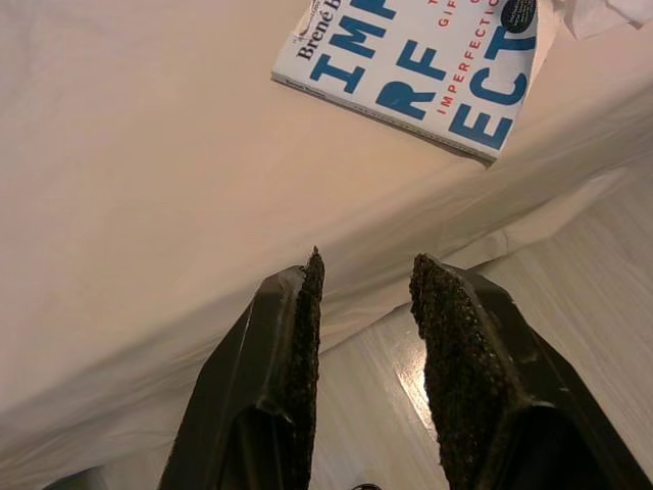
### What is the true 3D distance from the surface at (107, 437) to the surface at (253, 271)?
About 244 mm, straight-line.

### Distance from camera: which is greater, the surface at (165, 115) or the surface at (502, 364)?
The surface at (165, 115) lies farther out.

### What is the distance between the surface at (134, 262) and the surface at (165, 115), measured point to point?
Around 132 mm.

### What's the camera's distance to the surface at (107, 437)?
The depth is 398 mm.

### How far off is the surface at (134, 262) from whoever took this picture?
Roughly 319 mm.

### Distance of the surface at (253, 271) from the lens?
Somewhere near 315 mm.

